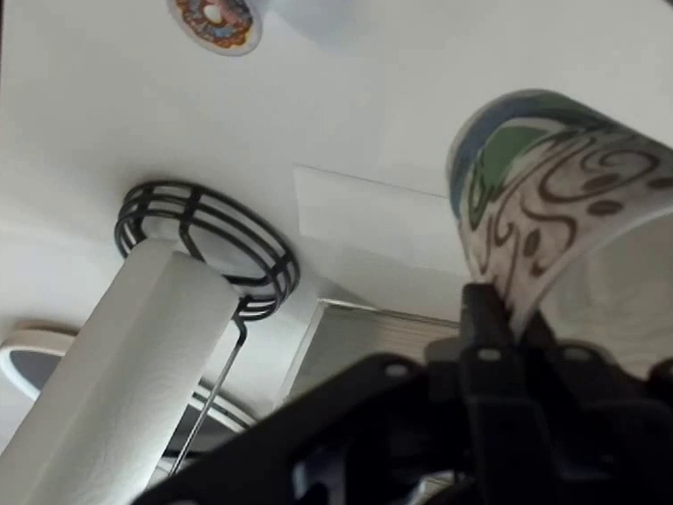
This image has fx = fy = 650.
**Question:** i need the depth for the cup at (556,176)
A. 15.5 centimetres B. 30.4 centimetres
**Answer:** A

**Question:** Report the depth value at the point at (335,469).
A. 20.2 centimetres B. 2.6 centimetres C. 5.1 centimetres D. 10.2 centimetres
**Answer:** D

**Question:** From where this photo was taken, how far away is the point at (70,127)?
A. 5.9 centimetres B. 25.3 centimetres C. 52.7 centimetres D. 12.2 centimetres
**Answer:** C

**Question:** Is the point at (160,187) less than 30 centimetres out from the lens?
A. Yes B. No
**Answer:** B

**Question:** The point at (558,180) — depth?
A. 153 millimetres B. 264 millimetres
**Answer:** A

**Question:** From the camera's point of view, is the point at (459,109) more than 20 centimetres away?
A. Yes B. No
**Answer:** A

